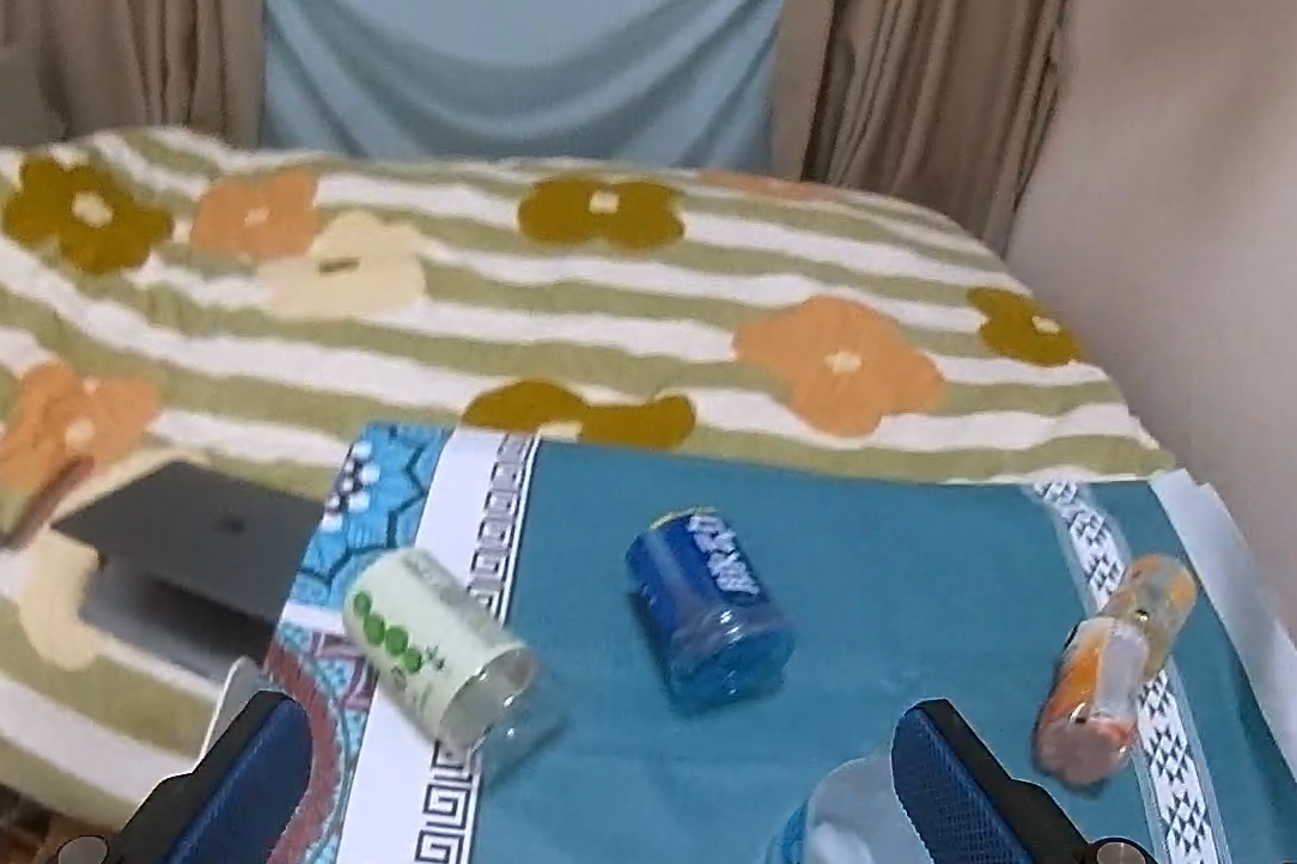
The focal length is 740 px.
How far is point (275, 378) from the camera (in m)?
0.835
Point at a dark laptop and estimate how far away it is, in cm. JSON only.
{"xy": [193, 552], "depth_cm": 55.8}
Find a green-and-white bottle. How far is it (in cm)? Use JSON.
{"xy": [443, 656], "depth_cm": 32.3}
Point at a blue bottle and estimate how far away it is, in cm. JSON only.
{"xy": [708, 613], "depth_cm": 35.2}
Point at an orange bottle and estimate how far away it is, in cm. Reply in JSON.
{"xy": [1107, 671], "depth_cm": 33.8}
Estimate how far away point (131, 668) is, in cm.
56.4
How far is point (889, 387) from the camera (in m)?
0.899
